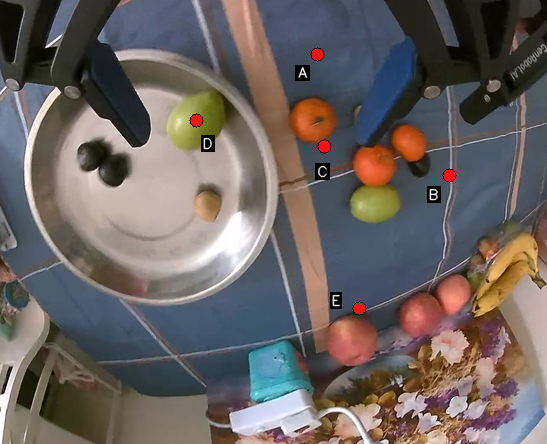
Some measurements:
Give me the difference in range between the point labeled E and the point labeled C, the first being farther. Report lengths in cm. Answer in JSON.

{"estimate_cm": 12.2}

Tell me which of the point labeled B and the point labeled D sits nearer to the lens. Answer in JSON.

{"estimate": "point labeled D"}

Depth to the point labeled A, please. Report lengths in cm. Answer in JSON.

{"estimate_cm": 17.0}

